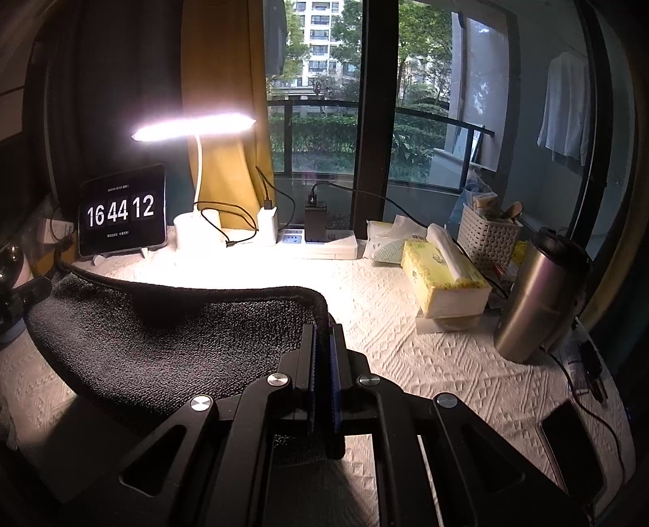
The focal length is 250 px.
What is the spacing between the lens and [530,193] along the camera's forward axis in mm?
1507

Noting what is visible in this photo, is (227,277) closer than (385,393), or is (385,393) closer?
(385,393)

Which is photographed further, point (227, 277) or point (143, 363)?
point (227, 277)

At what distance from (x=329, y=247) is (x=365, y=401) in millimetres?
380

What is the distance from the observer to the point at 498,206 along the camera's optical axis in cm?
35.2

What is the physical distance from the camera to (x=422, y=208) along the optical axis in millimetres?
2111

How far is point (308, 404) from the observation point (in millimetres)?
69

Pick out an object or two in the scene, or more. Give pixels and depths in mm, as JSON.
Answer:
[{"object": "dark towel", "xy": [171, 337], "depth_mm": 136}, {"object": "white tablecloth", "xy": [426, 356], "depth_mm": 269}]

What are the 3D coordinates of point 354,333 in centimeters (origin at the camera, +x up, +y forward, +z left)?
(-8.6, 30.6, -4.2)

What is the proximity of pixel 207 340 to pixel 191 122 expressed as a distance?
0.786 feet

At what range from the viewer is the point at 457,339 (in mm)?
285

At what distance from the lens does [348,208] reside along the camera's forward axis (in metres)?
0.61

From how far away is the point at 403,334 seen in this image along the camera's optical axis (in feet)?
0.99

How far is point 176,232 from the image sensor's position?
1.368 feet

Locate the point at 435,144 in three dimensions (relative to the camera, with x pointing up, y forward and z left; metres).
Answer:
(1.306, 2.283, -1.238)

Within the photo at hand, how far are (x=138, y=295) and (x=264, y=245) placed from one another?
29.0cm

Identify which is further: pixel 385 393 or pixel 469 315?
pixel 469 315

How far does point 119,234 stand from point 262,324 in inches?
19.49
